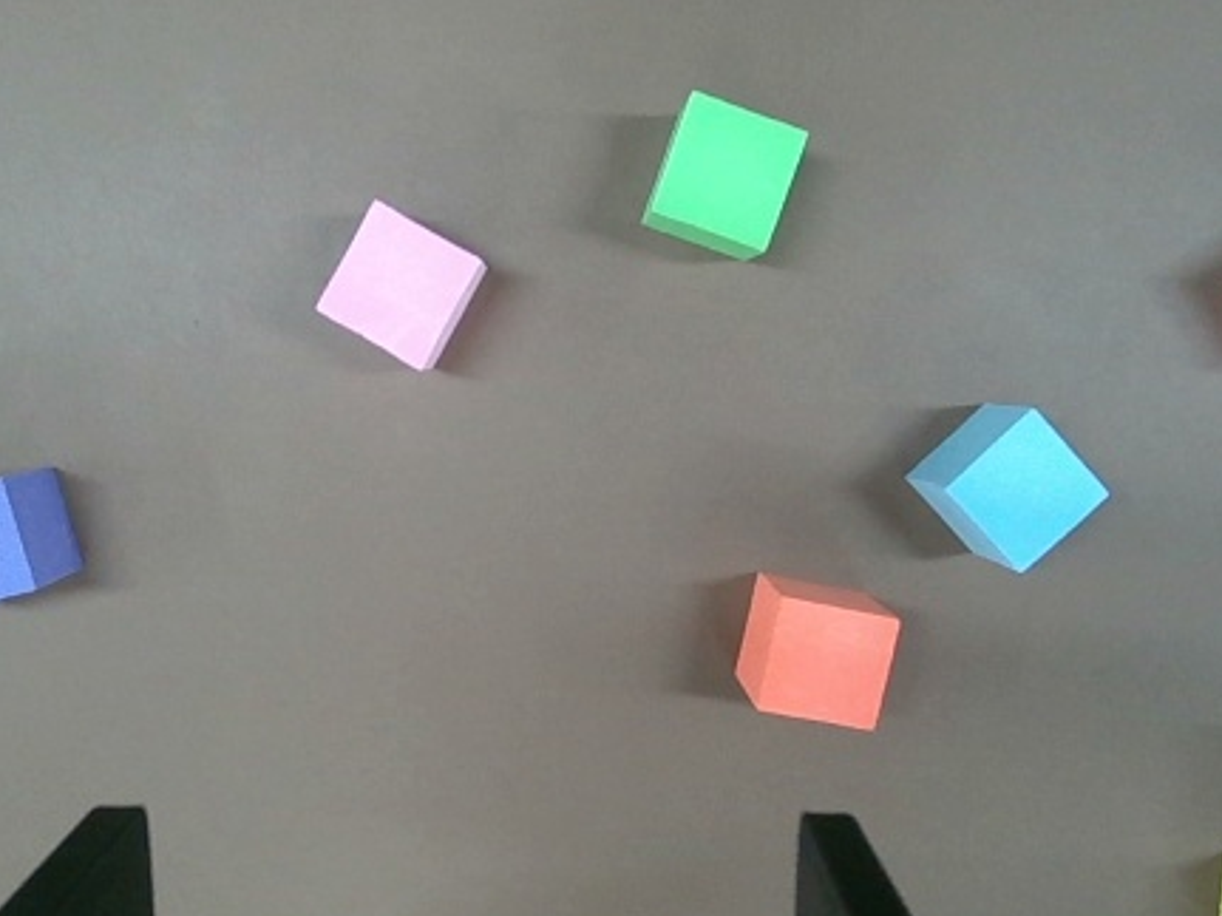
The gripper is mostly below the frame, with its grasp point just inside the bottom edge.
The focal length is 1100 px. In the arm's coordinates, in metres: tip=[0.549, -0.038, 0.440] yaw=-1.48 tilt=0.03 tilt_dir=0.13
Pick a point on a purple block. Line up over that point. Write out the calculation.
Purple block: at (404, 285)
Spot straight below the gripper: (526, 523)
Error right in the image ~ -0.056 m
Error up in the image ~ 0.127 m
Image right, in the arm's axes = (cos(yaw), sin(yaw)) = (cos(-1.48), sin(-1.48)) = (0.091, -0.996)
Image up, in the arm's axes = (-sin(yaw), cos(yaw)) = (0.996, 0.091)
Move = error right * image right + error up * image up = -0.056 * (0.091, -0.996) + 0.127 * (0.996, 0.091) = (0.121, 0.067) m
Goal = tip + move = (0.549, -0.038) + (0.121, 0.067) = (0.670, 0.029) m
Length of the move = sqrt(0.121**2 + 0.067**2) = 0.138 m
Lined up before moving (within 0.02 m)? 0.138 >= 0.02, so no
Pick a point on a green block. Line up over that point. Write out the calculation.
Green block: at (732, 157)
Spot straight below the gripper: (526, 523)
Error right in the image ~ 0.105 m
Error up in the image ~ 0.184 m
Image right, in the arm's axes = (cos(yaw), sin(yaw)) = (cos(-1.48), sin(-1.48)) = (0.091, -0.996)
Image up, in the arm's axes = (-sin(yaw), cos(yaw)) = (0.996, 0.091)
Move = error right * image right + error up * image up = 0.105 * (0.091, -0.996) + 0.184 * (0.996, 0.091) = (0.193, -0.088) m
Goal = tip + move = (0.549, -0.038) + (0.193, -0.088) = (0.742, -0.126) m
Length of the move = sqrt(0.193**2 + (-0.088)**2) = 0.212 m
Lined up before moving (within 0.02 m)? 0.212 >= 0.02, so no
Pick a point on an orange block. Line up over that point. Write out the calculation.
Orange block: at (820, 645)
Spot straight below the gripper: (526, 523)
Error right in the image ~ 0.148 m
Error up in the image ~ -0.058 m
Image right, in the arm's axes = (cos(yaw), sin(yaw)) = (cos(-1.48), sin(-1.48)) = (0.091, -0.996)
Image up, in the arm's axes = (-sin(yaw), cos(yaw)) = (0.996, 0.091)
Move = error right * image right + error up * image up = 0.148 * (0.091, -0.996) + (-0.058) * (0.996, 0.091) = (-0.044, -0.153) m
Goal = tip + move = (0.549, -0.038) + (-0.044, -0.153) = (0.505, -0.191) m
Length of the move = sqrt((-0.044)**2 + (-0.153)**2) = 0.159 m
Lined up before moving (within 0.02 m)? 0.159 >= 0.02, so no
